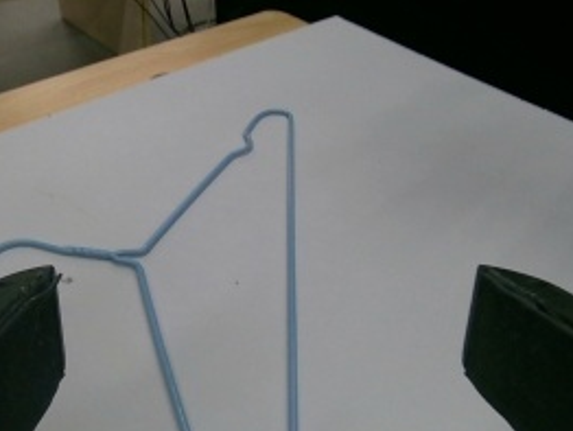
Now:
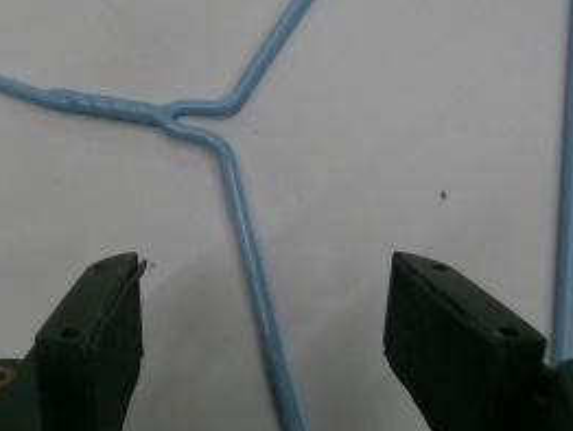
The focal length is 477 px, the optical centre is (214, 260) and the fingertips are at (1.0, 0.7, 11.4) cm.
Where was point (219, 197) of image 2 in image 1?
[137, 287]
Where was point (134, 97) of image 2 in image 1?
[101, 247]
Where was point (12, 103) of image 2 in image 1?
[43, 252]
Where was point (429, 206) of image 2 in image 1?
[231, 289]
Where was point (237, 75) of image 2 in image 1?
[148, 237]
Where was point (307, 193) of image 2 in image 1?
[177, 286]
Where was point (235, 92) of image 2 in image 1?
[147, 244]
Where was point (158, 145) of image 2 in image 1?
[110, 268]
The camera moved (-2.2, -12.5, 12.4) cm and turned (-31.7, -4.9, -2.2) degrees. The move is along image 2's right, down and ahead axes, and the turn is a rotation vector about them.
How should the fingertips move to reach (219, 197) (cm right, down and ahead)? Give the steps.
Match in image 1: (137, 287)
Lens distortion: small
Without the rotation = (137, 287) rotated by (31.7, 4.9, 2.2) degrees = (176, 0)
Shift in y = 0 - 197 = -197 px
Pixels from centre = 0 - 260 = -260 px
Depth = (focal length · move down - pixels from centre · move ahead) / shift = (477 · (-12.5) - (-260) · 12.4) / (-197) = (-5962.5 - (-3224)) / (-197) = -2738.5 / (-197) = 13.9 cm
Right of the camera = (x - centre x) · depth / focal length = (219 - 214) · 13.9 / 477 = 0.1 cm
Down from the camera = (y - centre y) · depth / focal length = (197 - 260) · 13.9 / 477 = -1.8 cm
Offset = (right, down, depth) - fingertips = (0.1, -1.8, 13.9) - (1.0, 0.7, 11.4) = (-0.9, -2.5, 2.5) cm
Between the fingers? no
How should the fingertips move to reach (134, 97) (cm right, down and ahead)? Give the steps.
Match in image 1: (101, 247)
Lens distortion: small
Without the rotation = (101, 247) rotated by (31.7, 4.9, 2.2) degrees = (133, -55)
Shift in y = -55 - 97 = -152 px
Pixels from centre = -55 - 260 = -315 px
Depth = (focal length · move down - pixels from centre · move ahead) / shift = (477 · (-12.5) - (-315) · 12.4) / (-152) = (-5962.5 - (-3906)) / (-152) = -2056.5 / (-152) = 13.5 cm
Right of the camera = (x - centre x) · depth / focal length = (134 - 214) · 13.5 / 477 = -2.3 cm
Down from the camera = (y - centre y) · depth / focal length = (97 - 260) · 13.5 / 477 = -4.6 cm
Offset = (right, down, depth) - fingertips = (-2.3, -4.6, 13.5) - (1.0, 0.7, 11.4) = (-3.3, -5.3, 2.1) cm
Between the fingers? no
